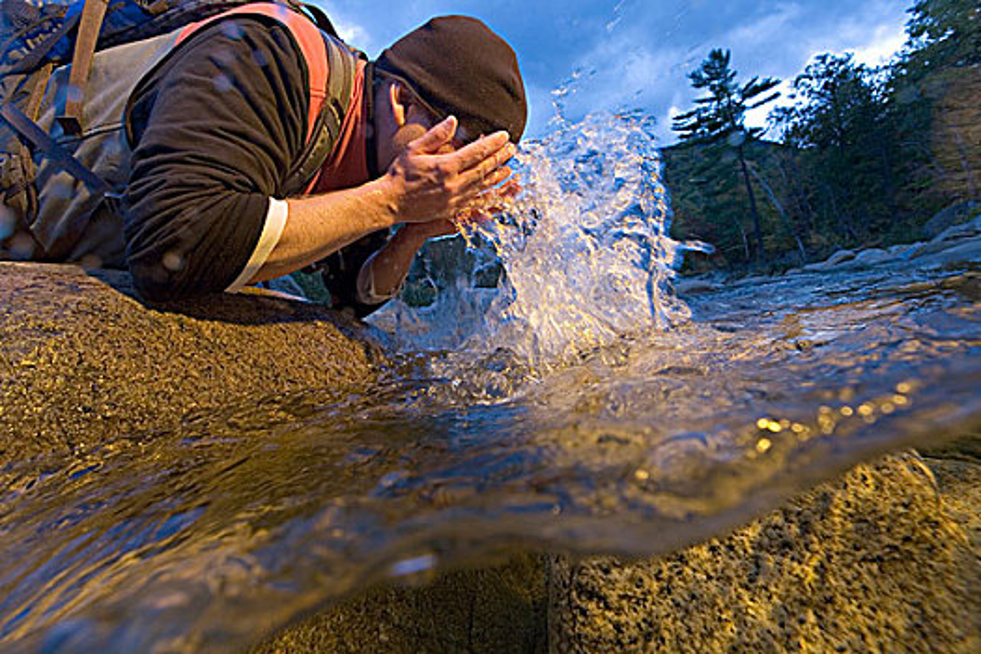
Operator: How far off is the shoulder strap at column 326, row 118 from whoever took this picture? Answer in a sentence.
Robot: Its depth is about 73.4 cm.
